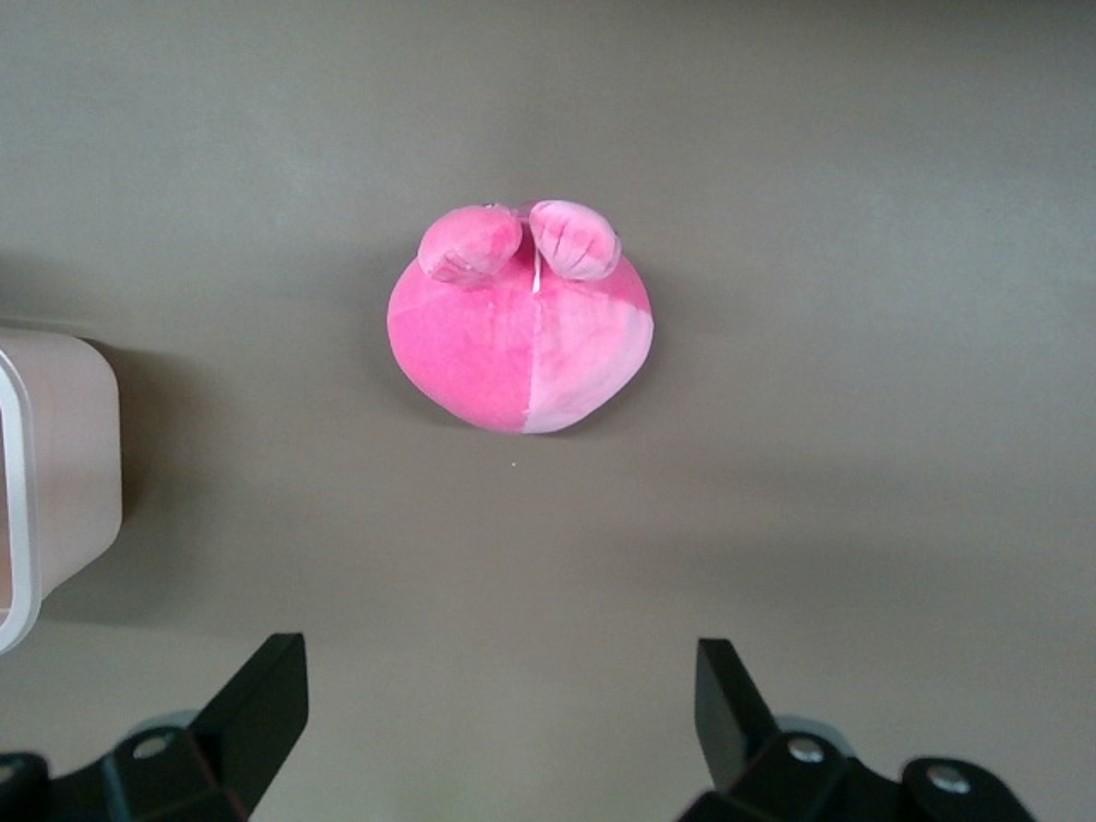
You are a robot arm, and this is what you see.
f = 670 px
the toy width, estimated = 18.6cm.
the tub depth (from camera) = 46.0cm.
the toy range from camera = 40.9cm.
